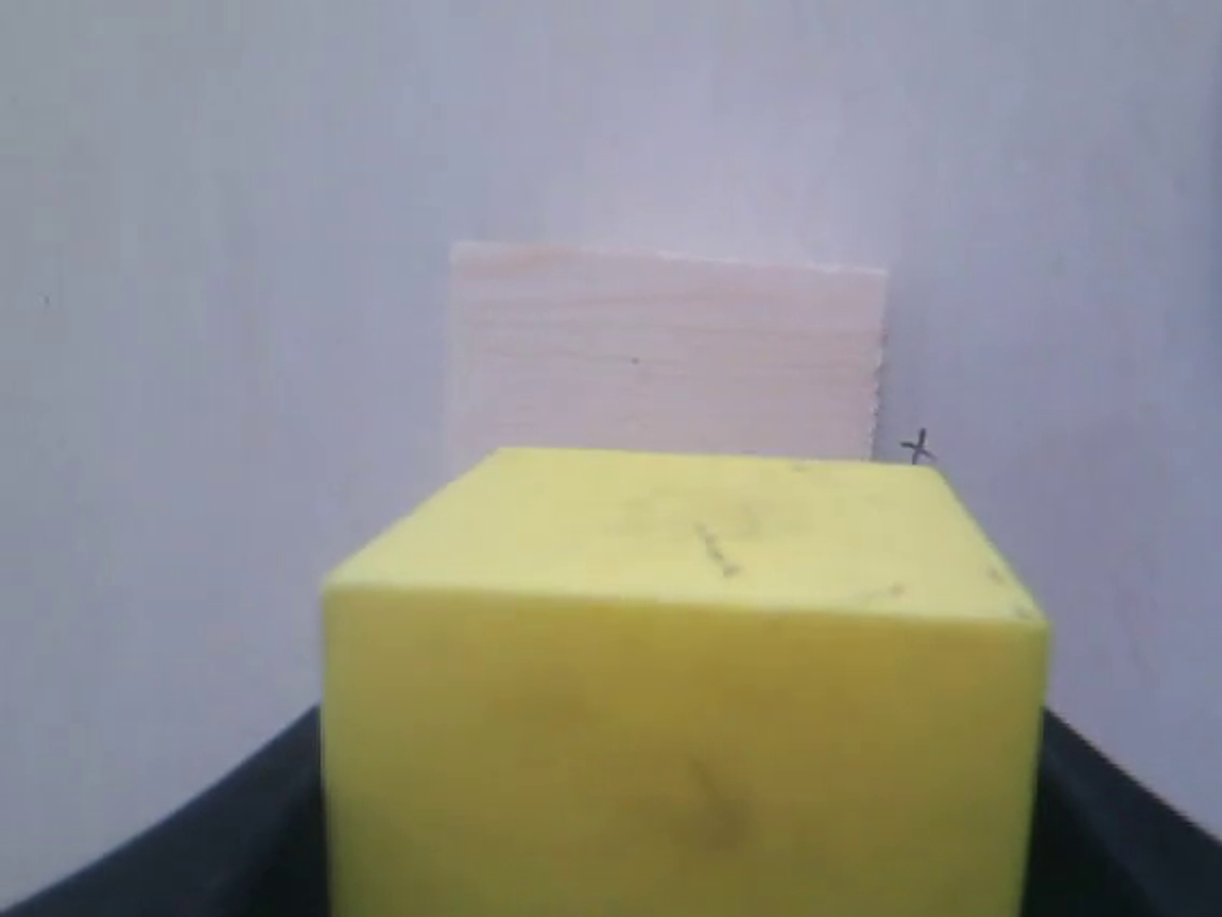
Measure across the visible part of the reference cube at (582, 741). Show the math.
Physical size ≈ 6.0 cm
Endpoints: (325, 741), (1038, 741)
Size in pixels = 1038 − 325 = 713 px
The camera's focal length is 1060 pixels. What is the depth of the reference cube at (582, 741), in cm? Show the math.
Depth = focal length × physical size / size in pixels = 1060 × 6.0 / 713 = 8.9 cm
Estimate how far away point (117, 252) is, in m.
0.286
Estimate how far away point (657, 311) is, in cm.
18.5
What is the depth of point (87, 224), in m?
0.287
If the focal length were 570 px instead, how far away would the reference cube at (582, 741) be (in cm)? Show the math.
Depth = focal length × physical size / size in pixels = 570 × 6.0 / 713 = 4.8 cm
